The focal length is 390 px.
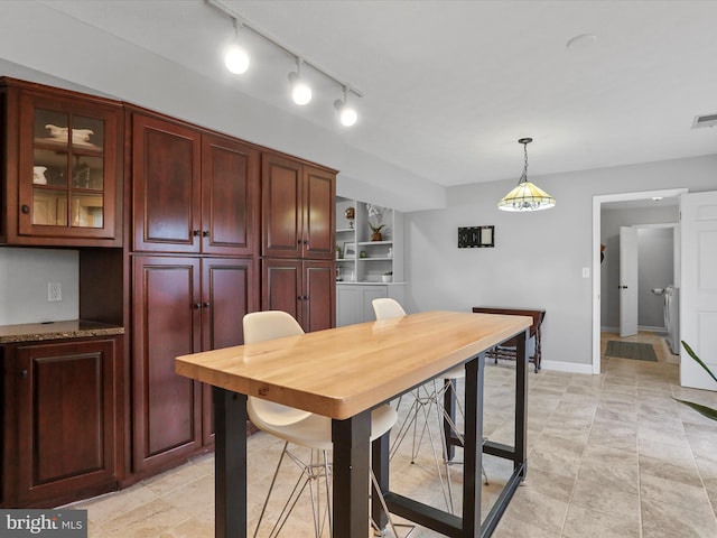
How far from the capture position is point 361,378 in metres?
0.99

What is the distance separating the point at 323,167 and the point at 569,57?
195 cm

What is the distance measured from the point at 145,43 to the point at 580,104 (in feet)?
9.55

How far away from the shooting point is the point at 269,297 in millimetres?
2939

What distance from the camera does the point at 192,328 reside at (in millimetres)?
2461

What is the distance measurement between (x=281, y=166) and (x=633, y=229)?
23.1 feet

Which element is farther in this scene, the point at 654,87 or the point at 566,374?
the point at 566,374

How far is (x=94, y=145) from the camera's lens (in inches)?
81.8

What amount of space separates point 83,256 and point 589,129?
13.0ft

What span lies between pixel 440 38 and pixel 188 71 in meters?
1.52

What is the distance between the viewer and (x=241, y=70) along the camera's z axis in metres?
1.90

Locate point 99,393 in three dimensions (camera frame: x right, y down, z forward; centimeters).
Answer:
(-137, 66, 208)

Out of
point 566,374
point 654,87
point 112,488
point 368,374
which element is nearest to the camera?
point 368,374

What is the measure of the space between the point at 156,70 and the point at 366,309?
446 cm

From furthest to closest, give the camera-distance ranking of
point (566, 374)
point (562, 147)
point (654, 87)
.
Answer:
point (566, 374) > point (562, 147) > point (654, 87)

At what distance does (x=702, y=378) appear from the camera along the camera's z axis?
3.99 metres

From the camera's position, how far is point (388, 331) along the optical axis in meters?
1.83

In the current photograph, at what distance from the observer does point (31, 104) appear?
1.89 m

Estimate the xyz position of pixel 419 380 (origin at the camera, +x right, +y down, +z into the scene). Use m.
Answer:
(0.18, 0.32, 1.14)

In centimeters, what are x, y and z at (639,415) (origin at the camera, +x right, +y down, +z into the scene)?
(236, 123, 332)

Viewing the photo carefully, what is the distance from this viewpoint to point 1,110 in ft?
6.08

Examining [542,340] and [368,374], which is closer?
[368,374]
